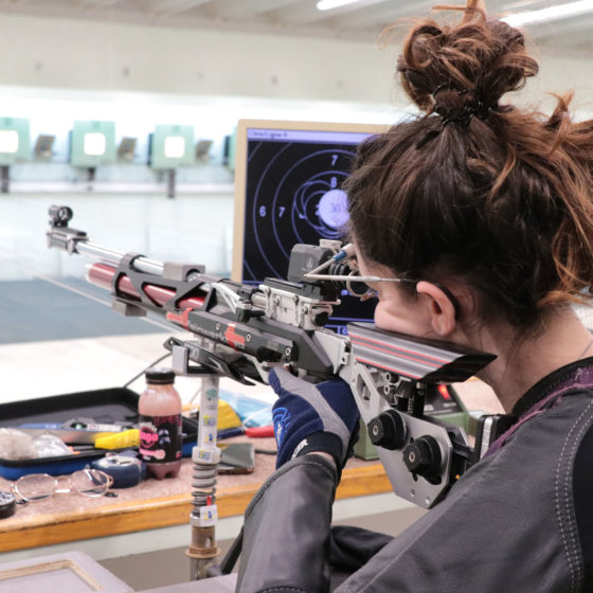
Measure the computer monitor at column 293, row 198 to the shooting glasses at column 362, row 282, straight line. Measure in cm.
81
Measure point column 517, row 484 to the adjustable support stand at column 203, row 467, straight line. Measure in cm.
78
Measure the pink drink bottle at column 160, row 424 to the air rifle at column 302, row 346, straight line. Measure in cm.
41
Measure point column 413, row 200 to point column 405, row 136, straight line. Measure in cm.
9
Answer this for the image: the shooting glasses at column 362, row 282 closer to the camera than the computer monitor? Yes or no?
Yes
